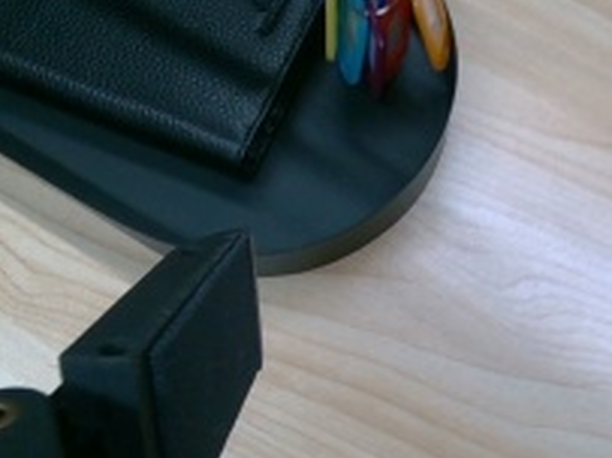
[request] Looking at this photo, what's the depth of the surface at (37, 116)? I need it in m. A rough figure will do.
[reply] around 0.28 m
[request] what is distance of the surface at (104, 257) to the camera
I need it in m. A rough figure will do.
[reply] around 0.26 m
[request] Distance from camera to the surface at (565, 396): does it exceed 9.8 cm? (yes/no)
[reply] yes
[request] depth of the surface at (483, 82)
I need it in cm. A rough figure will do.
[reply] around 27 cm
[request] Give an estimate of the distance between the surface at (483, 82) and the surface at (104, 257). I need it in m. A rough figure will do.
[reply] around 0.17 m
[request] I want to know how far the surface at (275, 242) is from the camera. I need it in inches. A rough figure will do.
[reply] around 10 in
